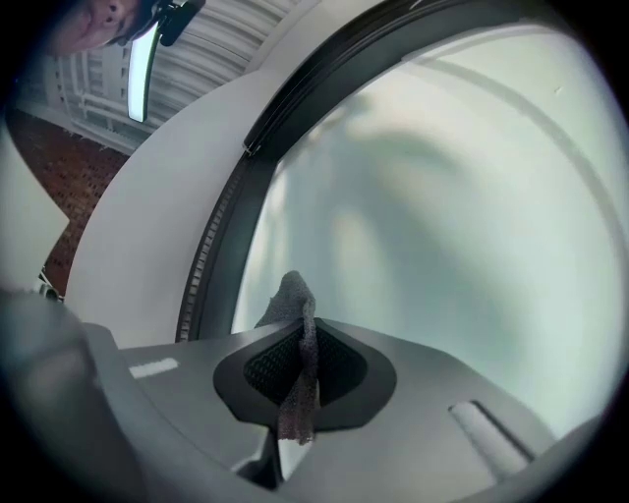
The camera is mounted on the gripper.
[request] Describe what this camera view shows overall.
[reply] A fisheye view looks past a grey gripper with a dark, textured opening, where a piece of dark grey material is sticking out. Behind it are a curved black frame and a large, pale, blurry greenish surface. At the upper left are a corrugated ceiling, a bright light and a patch of brick wall.
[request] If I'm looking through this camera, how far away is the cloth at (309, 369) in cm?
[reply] approx. 8.9 centimeters
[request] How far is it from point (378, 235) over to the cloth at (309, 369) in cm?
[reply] approx. 11.1 centimeters
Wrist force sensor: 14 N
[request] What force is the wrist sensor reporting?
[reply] The wrist sensor is reporting a force of 14 N.
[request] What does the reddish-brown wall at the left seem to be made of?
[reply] Brick
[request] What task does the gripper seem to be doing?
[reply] Handling a piece of cloth
